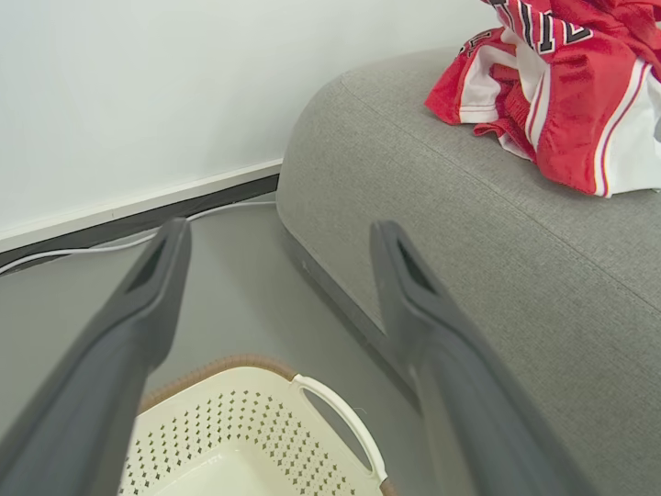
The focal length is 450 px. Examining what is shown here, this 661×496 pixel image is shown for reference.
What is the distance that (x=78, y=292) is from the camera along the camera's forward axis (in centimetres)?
55.1

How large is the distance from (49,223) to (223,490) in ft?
1.256

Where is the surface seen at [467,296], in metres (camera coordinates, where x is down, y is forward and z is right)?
(0.042, 0.426, 0.121)

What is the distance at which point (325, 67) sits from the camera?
69.3 cm

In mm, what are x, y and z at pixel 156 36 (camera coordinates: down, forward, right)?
(-243, 476, -197)

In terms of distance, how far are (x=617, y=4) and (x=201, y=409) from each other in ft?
1.639

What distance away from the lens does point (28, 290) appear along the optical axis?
52.8 cm

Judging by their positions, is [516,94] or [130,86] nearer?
[516,94]

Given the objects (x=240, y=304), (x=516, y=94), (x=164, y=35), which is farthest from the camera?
(x=240, y=304)

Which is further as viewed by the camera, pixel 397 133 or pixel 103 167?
pixel 103 167

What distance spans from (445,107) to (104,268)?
0.473 m

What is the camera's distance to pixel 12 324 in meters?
0.494

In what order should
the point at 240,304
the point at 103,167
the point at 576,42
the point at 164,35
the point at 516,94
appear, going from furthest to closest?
the point at 240,304 → the point at 103,167 → the point at 164,35 → the point at 516,94 → the point at 576,42

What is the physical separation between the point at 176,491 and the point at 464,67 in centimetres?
49.3

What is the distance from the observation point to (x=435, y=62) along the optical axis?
1.797 ft

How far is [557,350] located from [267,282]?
38.3 cm

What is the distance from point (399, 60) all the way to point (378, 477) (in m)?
0.449

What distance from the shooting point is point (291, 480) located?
470mm

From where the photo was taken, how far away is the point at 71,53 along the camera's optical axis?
0.423 meters

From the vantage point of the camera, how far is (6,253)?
0.519m

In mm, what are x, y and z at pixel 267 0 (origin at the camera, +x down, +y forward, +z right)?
(-315, 543, -77)

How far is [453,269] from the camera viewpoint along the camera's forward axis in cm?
42.9

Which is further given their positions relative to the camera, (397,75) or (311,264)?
(311,264)
